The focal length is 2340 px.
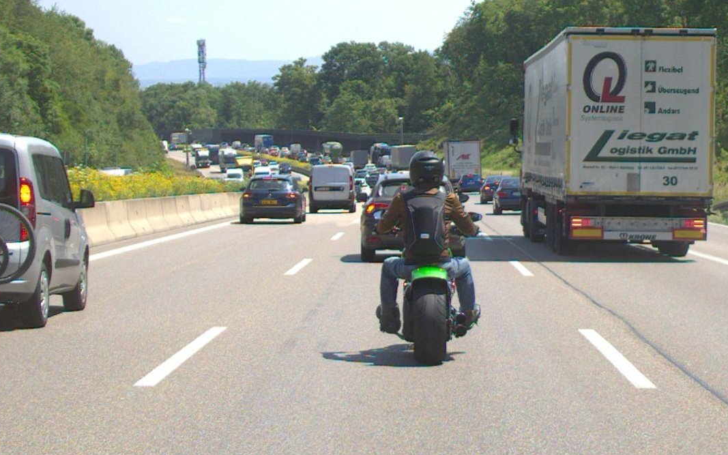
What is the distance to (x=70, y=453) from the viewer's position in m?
12.5

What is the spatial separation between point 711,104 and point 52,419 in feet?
86.6

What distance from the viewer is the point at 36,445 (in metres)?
12.8

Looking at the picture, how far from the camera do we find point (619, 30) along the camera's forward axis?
128 ft

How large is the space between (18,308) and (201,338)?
189 cm

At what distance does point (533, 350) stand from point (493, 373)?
2243 mm

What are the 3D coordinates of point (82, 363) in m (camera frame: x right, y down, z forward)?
(-2.18, 1.05, 18.20)

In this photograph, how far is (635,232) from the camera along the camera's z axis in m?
39.5

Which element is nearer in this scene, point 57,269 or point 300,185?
point 57,269

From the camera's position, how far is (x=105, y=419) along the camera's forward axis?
1403 cm

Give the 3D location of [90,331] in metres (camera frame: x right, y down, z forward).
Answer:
(-2.50, 0.95, 21.41)

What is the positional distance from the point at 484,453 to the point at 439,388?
3.72 meters

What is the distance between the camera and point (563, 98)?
154ft

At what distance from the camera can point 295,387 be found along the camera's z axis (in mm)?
16324

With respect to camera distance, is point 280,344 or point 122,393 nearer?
point 122,393

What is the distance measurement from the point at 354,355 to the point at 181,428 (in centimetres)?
523

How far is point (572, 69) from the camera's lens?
45024 millimetres

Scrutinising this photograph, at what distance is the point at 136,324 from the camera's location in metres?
22.5

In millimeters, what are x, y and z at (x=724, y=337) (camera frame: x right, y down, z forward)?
(3308, 999, 21357)

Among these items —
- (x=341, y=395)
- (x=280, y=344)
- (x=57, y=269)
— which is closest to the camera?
(x=341, y=395)

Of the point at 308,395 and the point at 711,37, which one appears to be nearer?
the point at 308,395

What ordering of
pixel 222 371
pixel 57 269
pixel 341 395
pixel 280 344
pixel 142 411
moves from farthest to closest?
pixel 57 269 > pixel 280 344 > pixel 222 371 > pixel 341 395 > pixel 142 411

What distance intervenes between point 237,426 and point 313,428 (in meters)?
0.45
